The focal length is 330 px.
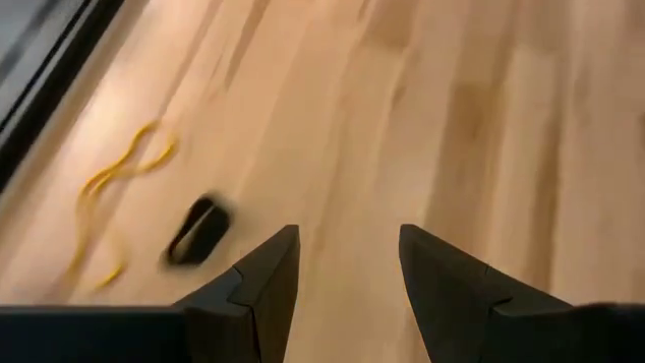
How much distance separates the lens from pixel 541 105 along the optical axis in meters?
0.26

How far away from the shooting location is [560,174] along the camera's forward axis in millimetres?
238

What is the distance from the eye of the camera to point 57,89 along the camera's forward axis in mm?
280

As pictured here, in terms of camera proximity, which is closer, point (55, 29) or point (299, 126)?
point (299, 126)

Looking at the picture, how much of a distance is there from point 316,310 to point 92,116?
0.24 meters

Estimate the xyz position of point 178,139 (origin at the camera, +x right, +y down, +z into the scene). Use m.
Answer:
(-0.115, -0.033, 0.264)

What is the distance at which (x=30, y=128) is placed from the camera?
10.49 inches

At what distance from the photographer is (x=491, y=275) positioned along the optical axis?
0.07 meters

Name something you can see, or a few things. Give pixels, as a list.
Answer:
- yellow band (97, 182)
- black band (195, 229)

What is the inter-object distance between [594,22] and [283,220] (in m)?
0.31

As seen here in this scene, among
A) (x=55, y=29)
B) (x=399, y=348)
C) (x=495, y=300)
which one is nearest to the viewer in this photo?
(x=495, y=300)

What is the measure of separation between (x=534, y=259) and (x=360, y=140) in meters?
0.15

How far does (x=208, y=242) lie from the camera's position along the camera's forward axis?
0.23 meters

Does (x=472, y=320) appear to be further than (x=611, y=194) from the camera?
No

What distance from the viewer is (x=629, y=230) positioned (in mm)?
222

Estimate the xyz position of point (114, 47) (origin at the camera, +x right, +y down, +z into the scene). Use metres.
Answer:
(-0.190, -0.123, 0.300)

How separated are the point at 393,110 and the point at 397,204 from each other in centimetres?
7.8

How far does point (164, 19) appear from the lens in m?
0.31
